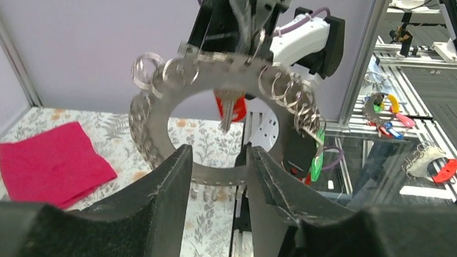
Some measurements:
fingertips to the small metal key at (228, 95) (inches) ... 2.4
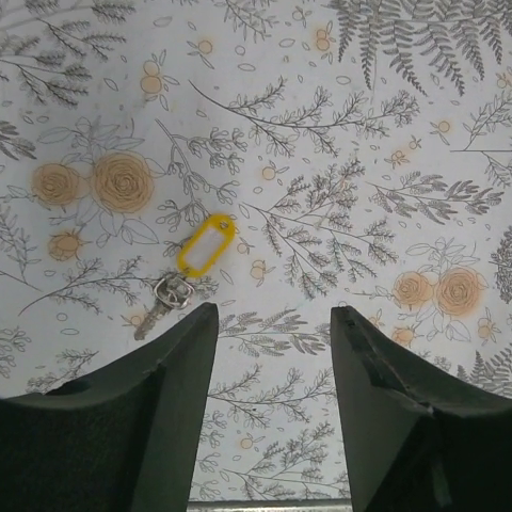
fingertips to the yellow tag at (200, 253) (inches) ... 5.6
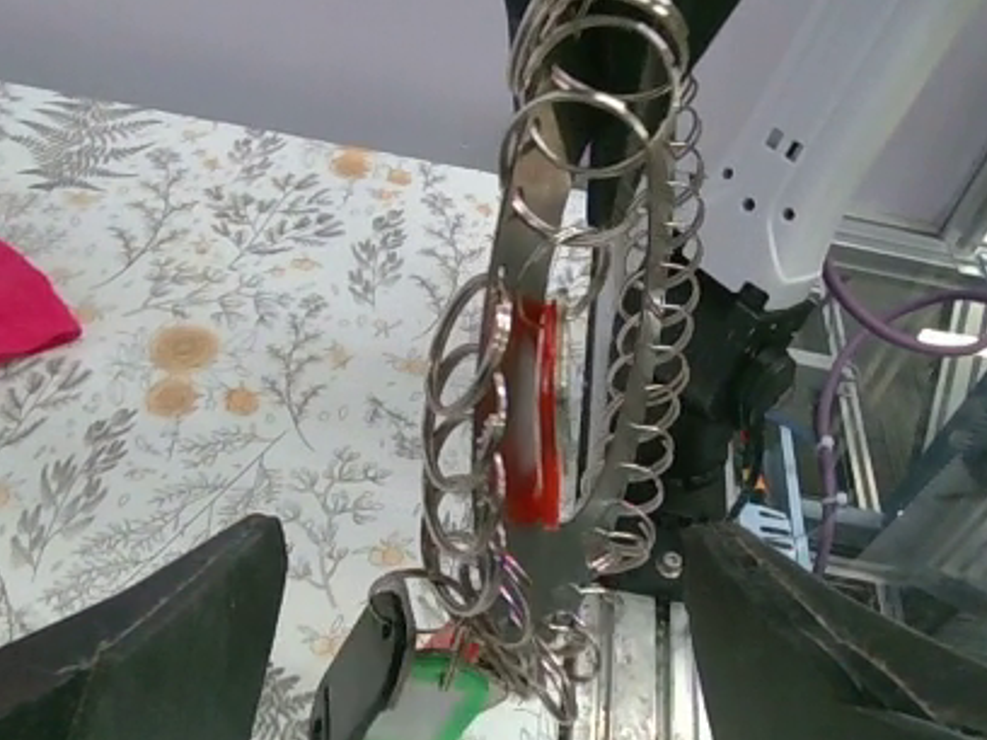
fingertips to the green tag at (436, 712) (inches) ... 1.9
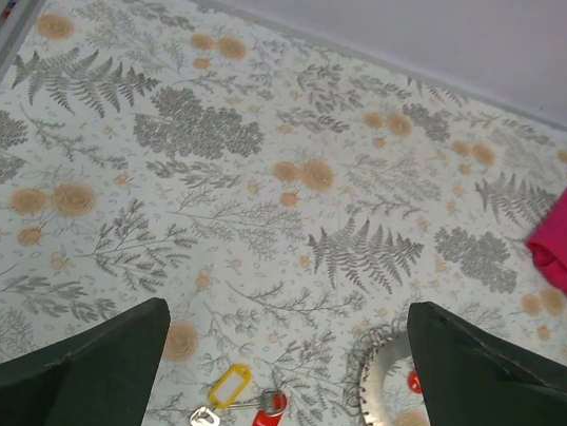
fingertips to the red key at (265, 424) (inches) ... 11.0
